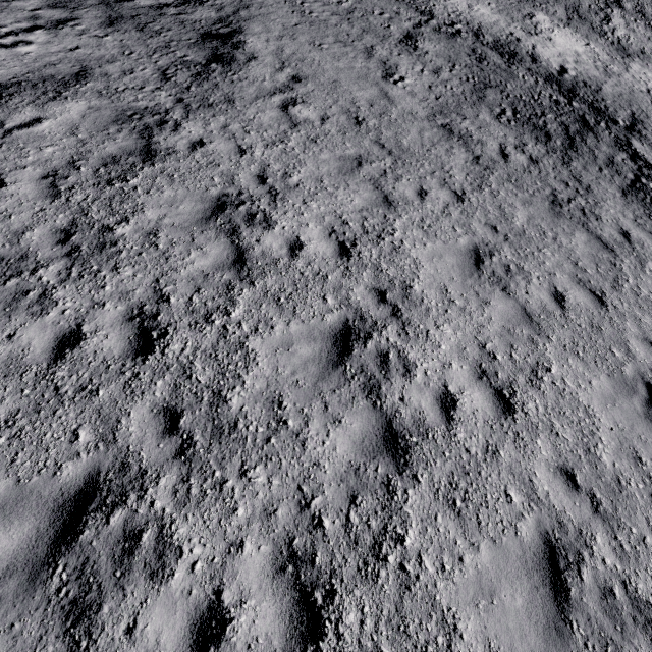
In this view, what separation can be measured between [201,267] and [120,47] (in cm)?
982

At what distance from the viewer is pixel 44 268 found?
540 centimetres

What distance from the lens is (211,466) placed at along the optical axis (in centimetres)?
417

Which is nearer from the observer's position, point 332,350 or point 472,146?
point 332,350

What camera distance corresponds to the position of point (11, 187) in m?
6.27

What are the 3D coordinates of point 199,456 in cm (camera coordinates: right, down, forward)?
(-164, 169, 421)

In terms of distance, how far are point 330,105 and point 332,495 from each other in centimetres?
1114

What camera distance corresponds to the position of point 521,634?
147 inches

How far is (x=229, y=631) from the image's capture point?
335cm

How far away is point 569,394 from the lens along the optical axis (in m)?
5.73

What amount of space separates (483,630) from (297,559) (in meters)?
2.24

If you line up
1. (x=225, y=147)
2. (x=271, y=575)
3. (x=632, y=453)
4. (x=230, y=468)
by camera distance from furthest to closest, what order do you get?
1. (x=225, y=147)
2. (x=632, y=453)
3. (x=230, y=468)
4. (x=271, y=575)

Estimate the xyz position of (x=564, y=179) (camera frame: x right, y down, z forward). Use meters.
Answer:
(7.43, -4.54, 10.13)

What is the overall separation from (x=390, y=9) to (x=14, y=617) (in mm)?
23119

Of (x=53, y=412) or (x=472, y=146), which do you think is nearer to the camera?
(x=53, y=412)

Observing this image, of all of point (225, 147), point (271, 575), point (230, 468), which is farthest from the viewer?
point (225, 147)

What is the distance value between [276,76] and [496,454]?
12596 mm

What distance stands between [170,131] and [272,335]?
21.4 feet

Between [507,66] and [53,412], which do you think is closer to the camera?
[53,412]

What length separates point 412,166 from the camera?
9219mm

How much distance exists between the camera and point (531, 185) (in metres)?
9.62

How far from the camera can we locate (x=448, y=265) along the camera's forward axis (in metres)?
7.14

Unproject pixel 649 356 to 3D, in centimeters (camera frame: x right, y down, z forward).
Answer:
(654, 61, 659)
